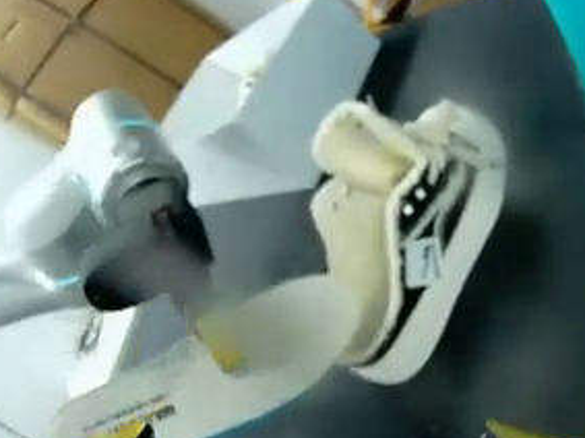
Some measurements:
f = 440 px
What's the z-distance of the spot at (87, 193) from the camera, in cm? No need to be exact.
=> 38
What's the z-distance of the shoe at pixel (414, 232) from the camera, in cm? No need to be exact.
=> 30
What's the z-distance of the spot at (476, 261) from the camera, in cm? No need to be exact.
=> 33
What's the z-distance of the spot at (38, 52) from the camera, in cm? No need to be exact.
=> 130
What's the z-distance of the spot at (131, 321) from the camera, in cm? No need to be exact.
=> 120
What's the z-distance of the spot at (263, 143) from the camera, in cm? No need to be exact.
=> 52
